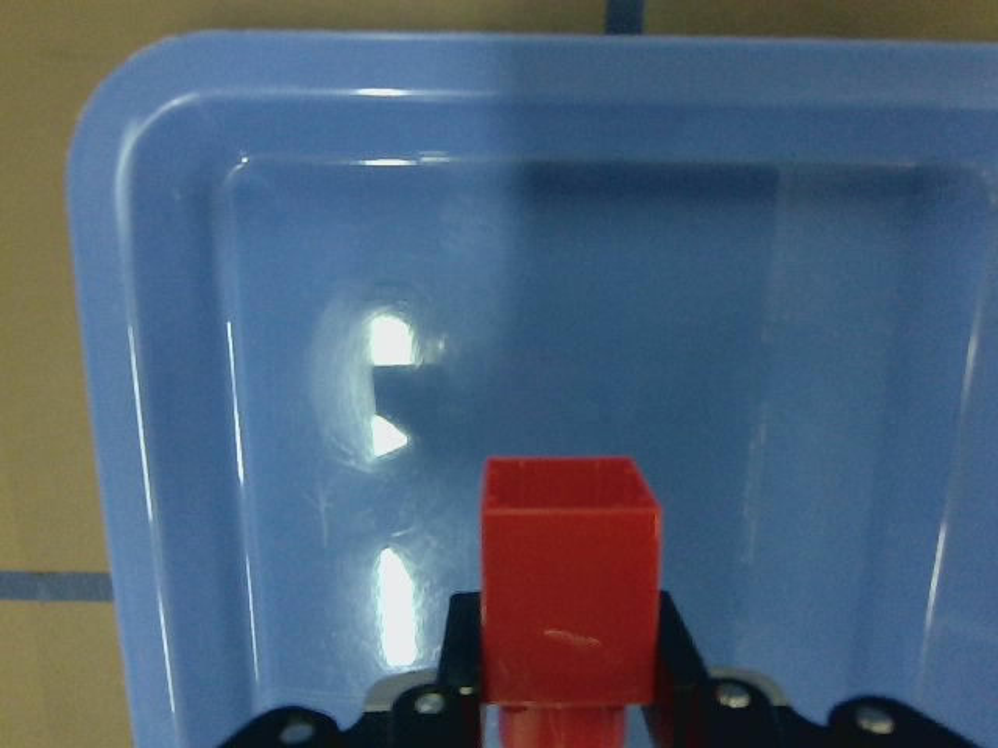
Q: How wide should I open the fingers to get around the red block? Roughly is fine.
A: 3 centimeters.
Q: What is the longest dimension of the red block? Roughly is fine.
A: 5 centimeters.
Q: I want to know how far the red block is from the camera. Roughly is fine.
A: 12 centimeters.
